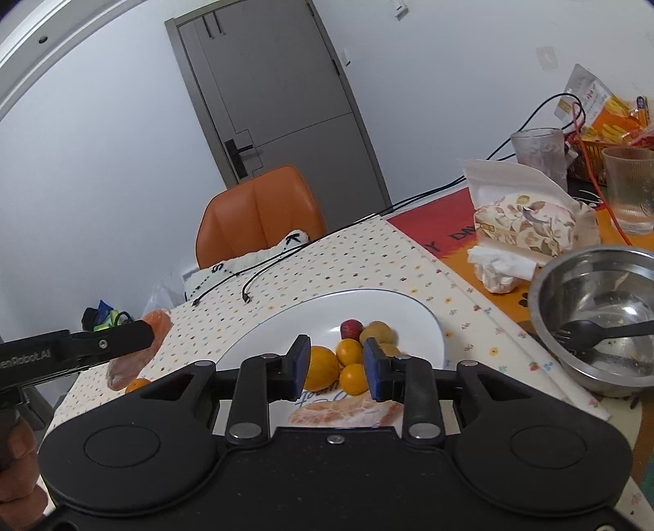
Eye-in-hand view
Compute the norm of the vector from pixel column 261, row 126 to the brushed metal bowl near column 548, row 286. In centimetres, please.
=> 171.7 cm
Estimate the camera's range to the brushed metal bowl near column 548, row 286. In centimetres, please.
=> 19.0 cm
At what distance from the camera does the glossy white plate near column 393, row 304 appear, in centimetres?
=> 26.6 cm
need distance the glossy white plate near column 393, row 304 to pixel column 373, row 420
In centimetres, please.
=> 11.3 cm
